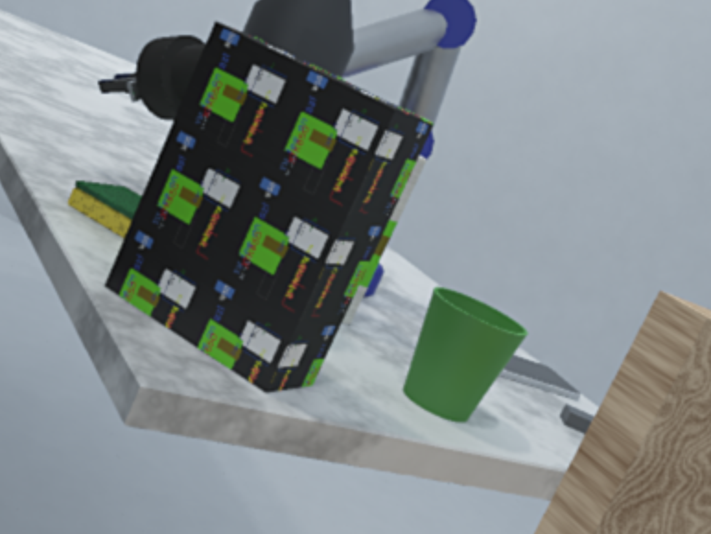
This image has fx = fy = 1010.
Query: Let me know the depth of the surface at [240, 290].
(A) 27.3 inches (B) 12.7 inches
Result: A
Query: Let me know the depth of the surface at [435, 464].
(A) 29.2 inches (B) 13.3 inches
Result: A
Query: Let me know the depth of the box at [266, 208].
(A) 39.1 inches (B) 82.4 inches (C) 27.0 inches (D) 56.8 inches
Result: C
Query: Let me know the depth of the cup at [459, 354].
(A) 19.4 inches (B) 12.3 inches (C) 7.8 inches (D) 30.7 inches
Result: D
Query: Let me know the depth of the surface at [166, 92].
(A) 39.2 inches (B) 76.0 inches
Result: A
